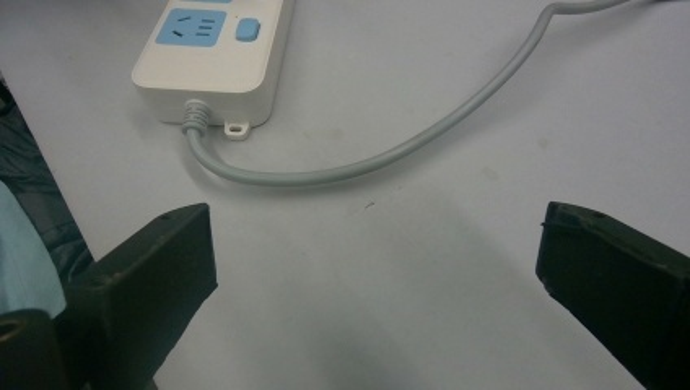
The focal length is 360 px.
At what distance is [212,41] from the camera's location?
19.8 centimetres

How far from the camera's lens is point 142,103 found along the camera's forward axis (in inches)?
8.33

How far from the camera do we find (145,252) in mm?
66

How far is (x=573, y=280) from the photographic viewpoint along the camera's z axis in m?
0.084

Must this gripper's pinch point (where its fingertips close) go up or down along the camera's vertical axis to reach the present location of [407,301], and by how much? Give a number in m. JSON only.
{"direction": "down", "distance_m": 0.040}

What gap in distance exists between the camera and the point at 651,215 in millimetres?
179

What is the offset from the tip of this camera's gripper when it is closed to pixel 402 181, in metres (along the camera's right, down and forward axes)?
(0.022, -0.014, 0.073)

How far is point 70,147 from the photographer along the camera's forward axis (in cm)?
19.3

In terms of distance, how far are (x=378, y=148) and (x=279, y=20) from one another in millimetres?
101

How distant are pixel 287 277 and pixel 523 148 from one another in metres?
0.148

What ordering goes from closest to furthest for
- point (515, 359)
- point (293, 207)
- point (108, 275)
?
point (108, 275), point (515, 359), point (293, 207)

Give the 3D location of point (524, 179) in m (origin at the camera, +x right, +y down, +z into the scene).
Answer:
(0.096, -0.008, 0.188)

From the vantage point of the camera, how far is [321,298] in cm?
15.3

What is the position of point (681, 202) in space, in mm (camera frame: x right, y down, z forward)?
(175, 4, 183)

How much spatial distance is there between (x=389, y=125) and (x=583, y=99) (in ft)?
0.419

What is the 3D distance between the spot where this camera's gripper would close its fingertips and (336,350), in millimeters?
64

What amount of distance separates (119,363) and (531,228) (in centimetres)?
17.3

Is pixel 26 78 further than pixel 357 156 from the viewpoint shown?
Yes

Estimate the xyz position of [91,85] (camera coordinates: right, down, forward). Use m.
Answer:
(-0.157, -0.068, 0.219)

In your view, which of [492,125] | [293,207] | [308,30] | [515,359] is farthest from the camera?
[308,30]

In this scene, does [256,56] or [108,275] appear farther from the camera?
[256,56]

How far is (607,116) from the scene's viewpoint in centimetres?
21.5

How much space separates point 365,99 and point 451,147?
0.060 meters

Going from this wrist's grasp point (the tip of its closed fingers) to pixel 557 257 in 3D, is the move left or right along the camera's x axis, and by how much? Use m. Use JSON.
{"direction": "right", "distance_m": 0.045}

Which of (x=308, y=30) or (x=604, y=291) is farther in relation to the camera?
(x=308, y=30)

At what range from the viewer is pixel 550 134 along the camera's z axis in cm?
20.6
